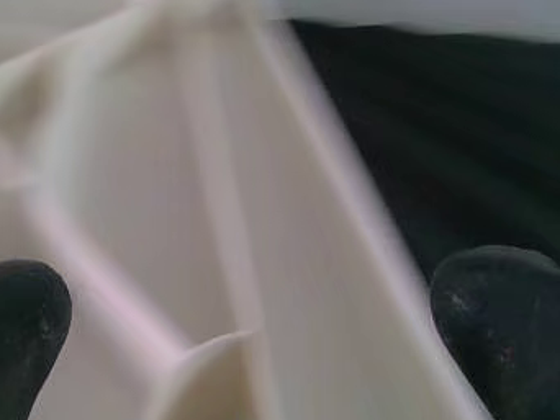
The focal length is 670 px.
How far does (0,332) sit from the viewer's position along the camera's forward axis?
7.7 centimetres

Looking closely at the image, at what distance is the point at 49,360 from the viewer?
91 millimetres

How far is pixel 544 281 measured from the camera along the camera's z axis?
84mm

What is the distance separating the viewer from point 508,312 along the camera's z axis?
3.37 inches

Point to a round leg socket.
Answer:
[208,401]

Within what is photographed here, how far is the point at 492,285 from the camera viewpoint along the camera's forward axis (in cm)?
9.0

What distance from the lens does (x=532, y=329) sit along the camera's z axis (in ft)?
0.268
